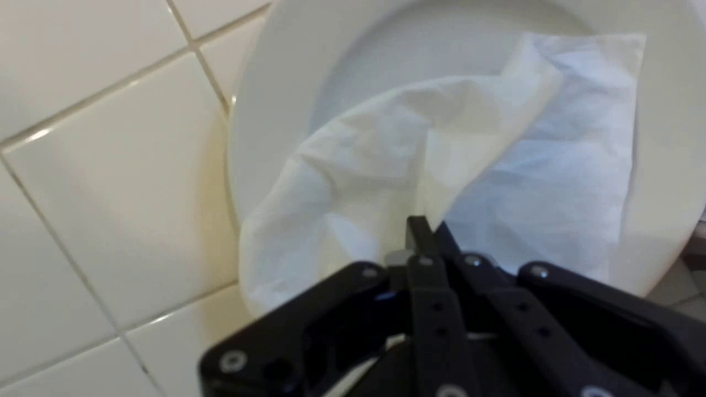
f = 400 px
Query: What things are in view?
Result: White plate, crumpled white cloth or tissue, white tiles, black gripper
Query: Is the point at (490, 81) in front of the point at (173, 343), as seen from the camera? Return a boolean.
Result: true
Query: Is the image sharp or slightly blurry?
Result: Slightly blurry
Query: I'd like to know which is nearer the camera: the point at (315, 165) or the point at (534, 314).
Result: the point at (534, 314)
Query: Which has the larger distance to the camera, the tissue @ (386, 166) or the point at (139, 258)?
Result: the point at (139, 258)
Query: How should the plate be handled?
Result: Gently, keeping it level
Query: Depth of the point at (73, 359) from the viewer? [metres]
Result: 0.227 metres
